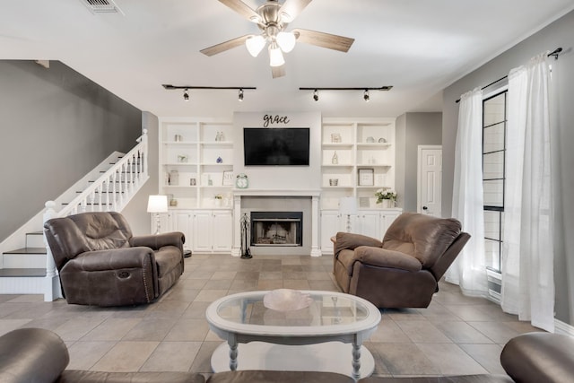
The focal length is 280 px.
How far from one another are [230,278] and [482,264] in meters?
3.20

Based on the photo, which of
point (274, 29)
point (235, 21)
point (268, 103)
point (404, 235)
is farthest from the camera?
point (268, 103)

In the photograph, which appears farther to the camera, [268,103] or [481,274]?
[268,103]

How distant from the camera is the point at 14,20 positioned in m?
2.42

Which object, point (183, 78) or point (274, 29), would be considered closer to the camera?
point (274, 29)

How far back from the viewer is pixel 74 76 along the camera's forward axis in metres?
4.92

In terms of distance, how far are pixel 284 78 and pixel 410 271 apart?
2.78 metres

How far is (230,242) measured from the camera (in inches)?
218

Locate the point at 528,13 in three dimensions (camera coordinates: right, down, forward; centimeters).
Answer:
(203, -150, 237)

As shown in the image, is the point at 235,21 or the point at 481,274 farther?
the point at 481,274

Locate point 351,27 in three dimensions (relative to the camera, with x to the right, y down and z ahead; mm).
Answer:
(576, -1475, 2535)

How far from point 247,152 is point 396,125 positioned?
9.98 ft

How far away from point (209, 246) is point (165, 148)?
2256mm

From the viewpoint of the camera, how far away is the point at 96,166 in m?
5.48

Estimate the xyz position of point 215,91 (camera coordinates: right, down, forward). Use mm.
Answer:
(-1074, -1500, 4250)

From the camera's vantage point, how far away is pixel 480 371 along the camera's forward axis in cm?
193

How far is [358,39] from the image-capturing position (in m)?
2.74

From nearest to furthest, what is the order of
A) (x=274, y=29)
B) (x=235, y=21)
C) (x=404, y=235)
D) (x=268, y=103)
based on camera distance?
(x=274, y=29)
(x=235, y=21)
(x=404, y=235)
(x=268, y=103)

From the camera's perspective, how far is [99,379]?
1105mm

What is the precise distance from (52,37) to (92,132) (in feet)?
10.1

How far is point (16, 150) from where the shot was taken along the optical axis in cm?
394

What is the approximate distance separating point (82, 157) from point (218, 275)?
3448 mm

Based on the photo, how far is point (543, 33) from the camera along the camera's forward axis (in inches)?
102
